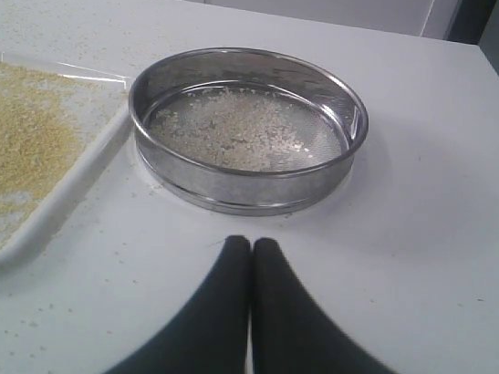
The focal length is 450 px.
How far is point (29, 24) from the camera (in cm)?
59.0
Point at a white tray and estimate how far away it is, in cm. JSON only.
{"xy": [99, 106], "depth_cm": 44.4}
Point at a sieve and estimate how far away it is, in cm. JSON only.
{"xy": [247, 132], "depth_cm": 42.9}
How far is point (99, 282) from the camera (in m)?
0.28
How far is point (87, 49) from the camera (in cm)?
54.6
